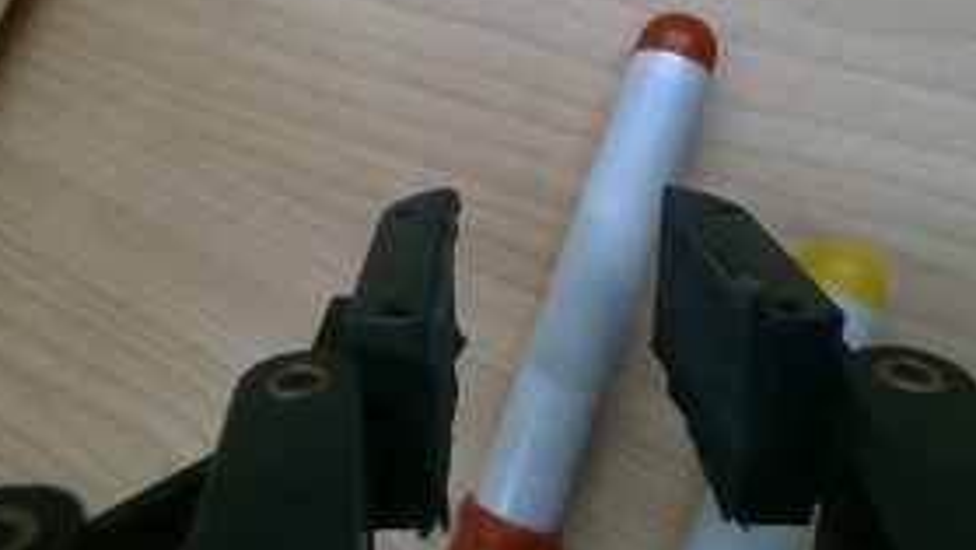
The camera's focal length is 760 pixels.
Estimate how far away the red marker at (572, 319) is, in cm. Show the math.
True span: about 1.5 cm
Edges: (539, 308), (623, 336)
Span in pixels = sqrt((623 - 539)^2 + (336 - 308)^2) = 89 px
Depth = focal length * true span / span in pixels = 760 * 1.5 / 89 = 12.8 cm
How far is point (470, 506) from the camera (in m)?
0.124
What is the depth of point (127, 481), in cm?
14.3
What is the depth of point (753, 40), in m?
0.143
